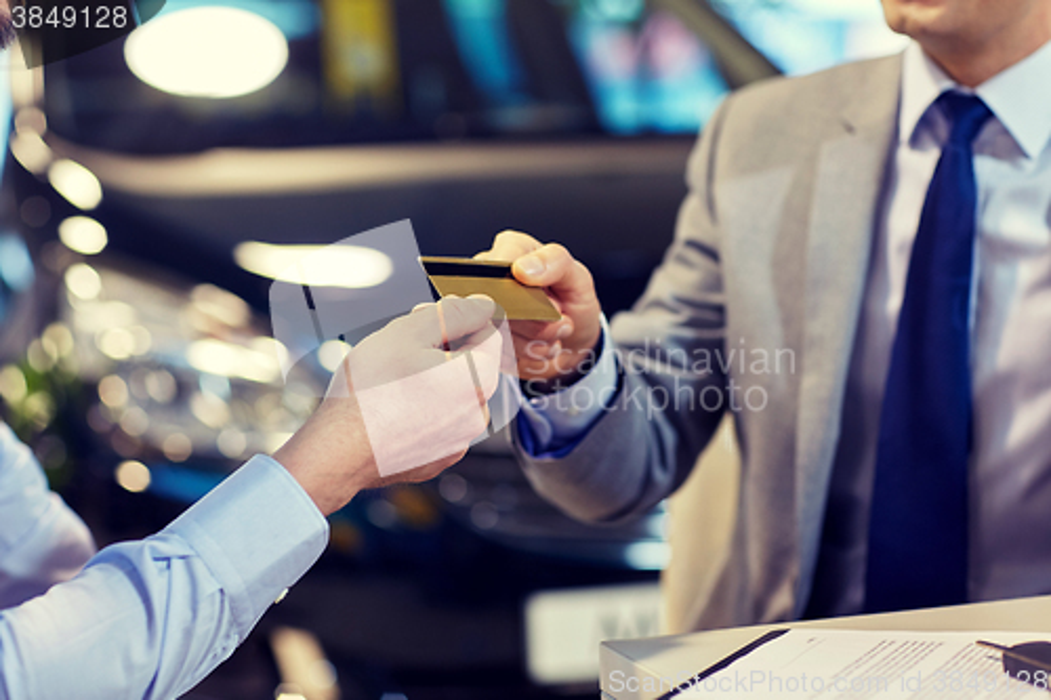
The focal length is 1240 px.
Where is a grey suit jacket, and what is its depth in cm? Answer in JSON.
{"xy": [751, 331], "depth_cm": 99.7}
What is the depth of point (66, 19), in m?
0.779
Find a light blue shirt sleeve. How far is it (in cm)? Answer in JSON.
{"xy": [570, 406], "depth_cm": 90.4}
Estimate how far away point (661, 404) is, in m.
1.011
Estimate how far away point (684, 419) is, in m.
1.030
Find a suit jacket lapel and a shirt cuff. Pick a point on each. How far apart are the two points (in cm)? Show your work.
Suit jacket lapel: pixel (837, 289), depth ~ 94.9 cm
Shirt cuff: pixel (255, 537), depth ~ 66.9 cm
Gap in the image plane ~ 41.2 cm
Depth gap = 94.9 - 66.9 = 28.0 cm
Straight-line distance = sqrt(gap in the image plane**2 + depth gap**2) = sqrt(41.2**2 + 28.0**2) = 49.8 cm
